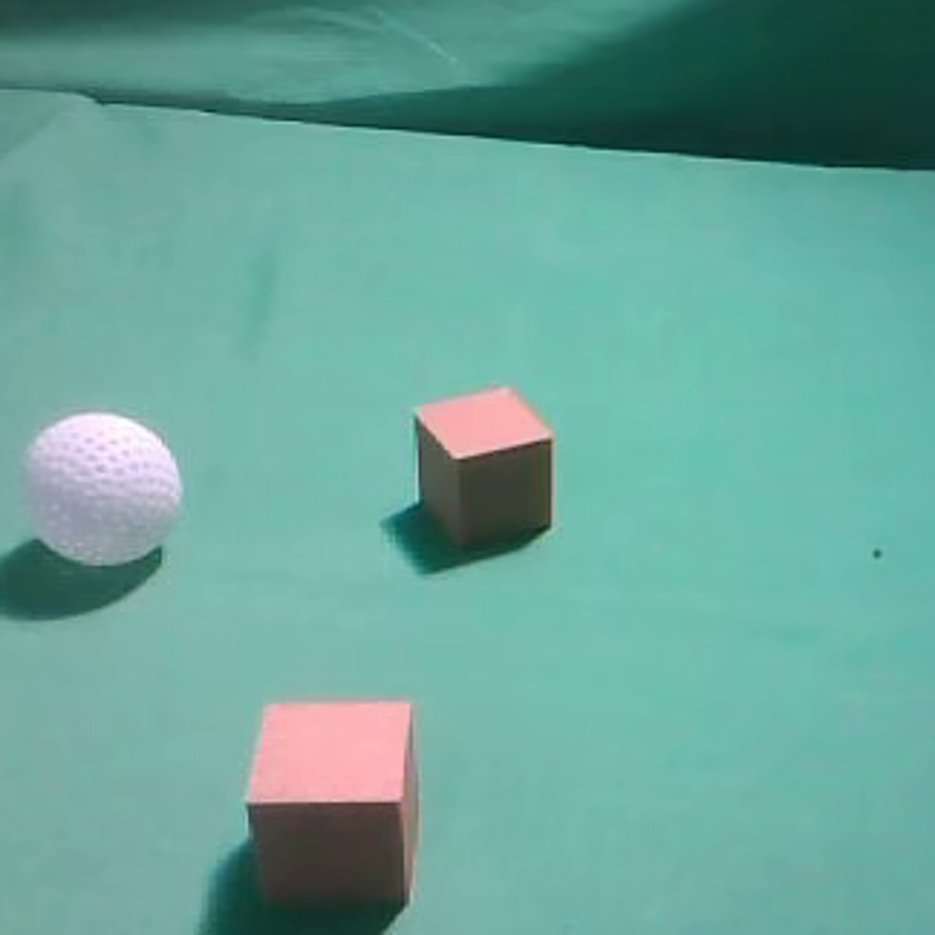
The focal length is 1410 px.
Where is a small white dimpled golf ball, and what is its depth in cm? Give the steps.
Pixel: (99, 471)
Edge pixels: (103, 414), (103, 564)
Size in pixels = 564 − 414 = 150 px
Physical size ≈ 3.9 cm
Depth = focal length × physical size / size in pixels = 1410 × 3.9 / 150 = 36.7 cm
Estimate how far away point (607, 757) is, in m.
0.328
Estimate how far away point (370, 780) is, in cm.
27.2
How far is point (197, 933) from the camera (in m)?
0.282
